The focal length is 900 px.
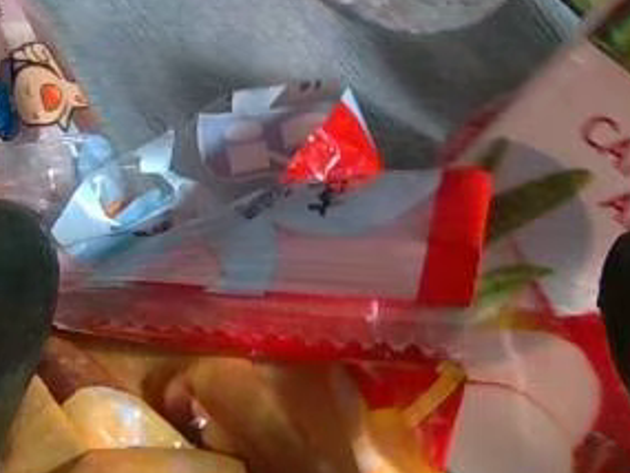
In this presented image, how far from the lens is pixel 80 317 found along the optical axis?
111 mm

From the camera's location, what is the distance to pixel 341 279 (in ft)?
0.36

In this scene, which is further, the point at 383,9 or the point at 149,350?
the point at 383,9

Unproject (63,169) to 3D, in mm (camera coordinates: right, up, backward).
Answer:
(-35, 9, -122)

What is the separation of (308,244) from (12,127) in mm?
43

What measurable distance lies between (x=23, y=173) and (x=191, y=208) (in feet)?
0.08

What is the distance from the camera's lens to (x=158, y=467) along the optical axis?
10.2cm

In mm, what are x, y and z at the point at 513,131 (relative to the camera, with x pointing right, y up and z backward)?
(29, 16, -134)

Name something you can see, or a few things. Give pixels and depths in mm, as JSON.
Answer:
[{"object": "snack bag", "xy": [186, 438], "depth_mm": 110}]

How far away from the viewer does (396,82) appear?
0.733 ft

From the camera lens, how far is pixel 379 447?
11.2 centimetres

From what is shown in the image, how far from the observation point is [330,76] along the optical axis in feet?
0.70

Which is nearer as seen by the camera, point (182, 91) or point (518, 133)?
point (518, 133)

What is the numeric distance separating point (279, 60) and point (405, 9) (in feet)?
0.12

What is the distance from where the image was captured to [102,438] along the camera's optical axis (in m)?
0.10

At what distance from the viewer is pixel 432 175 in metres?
0.12

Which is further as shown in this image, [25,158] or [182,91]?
[182,91]

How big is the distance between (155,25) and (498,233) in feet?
0.33
